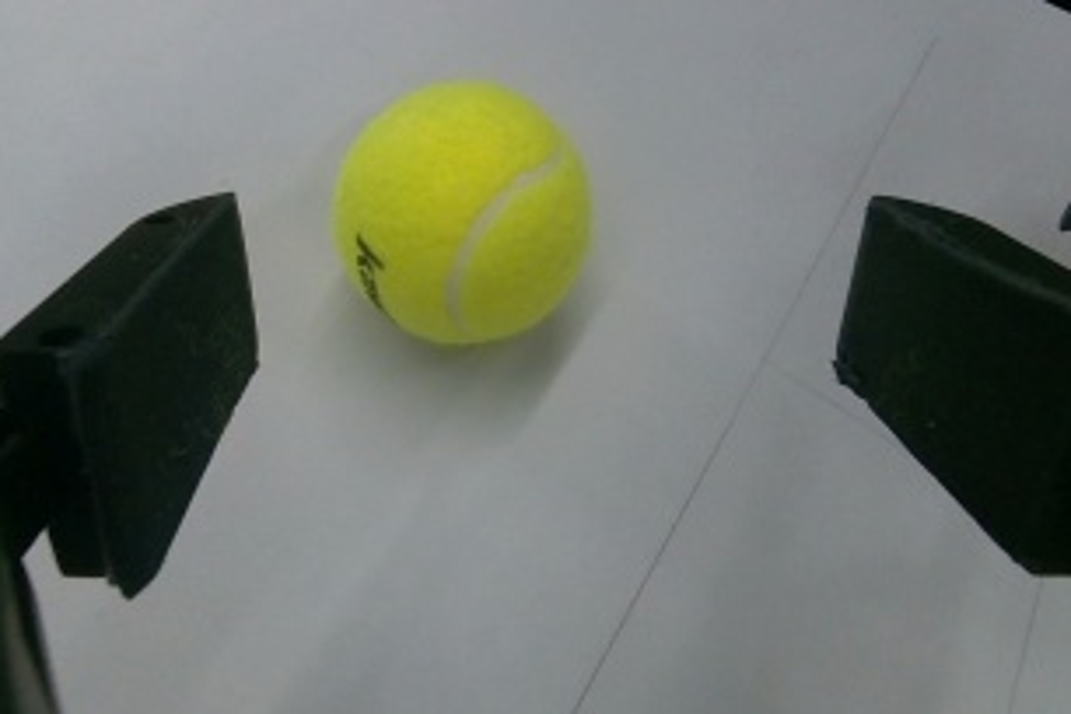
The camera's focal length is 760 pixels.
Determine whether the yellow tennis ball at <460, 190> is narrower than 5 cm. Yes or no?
no
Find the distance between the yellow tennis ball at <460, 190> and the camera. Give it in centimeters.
16.8 cm
